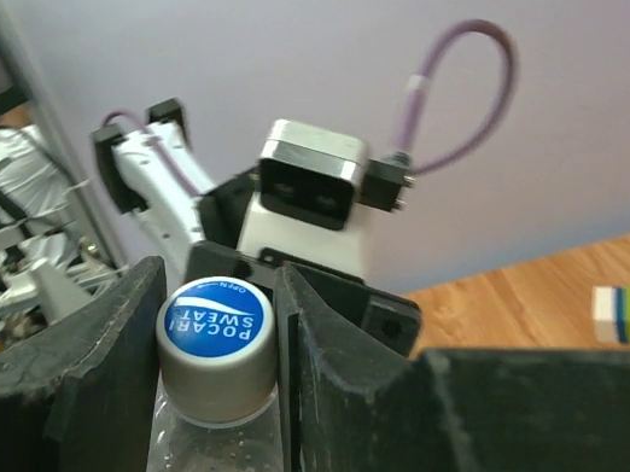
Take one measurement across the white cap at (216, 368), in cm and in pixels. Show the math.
Actual span: about 3.4 cm
Edges: (216, 277), (216, 423)
Apparent span = 423 - 277 = 146 px
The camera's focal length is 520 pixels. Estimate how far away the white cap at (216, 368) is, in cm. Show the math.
Distance from the camera = focal length * actual span / apparent span = 520 * 3.4 / 146 = 12.1 cm
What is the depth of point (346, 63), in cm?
73.5
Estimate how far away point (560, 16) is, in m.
0.682
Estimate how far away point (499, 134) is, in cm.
74.2
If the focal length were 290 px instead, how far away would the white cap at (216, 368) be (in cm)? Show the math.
Distance from the camera = focal length * actual span / apparent span = 290 * 3.4 / 146 = 6.8 cm
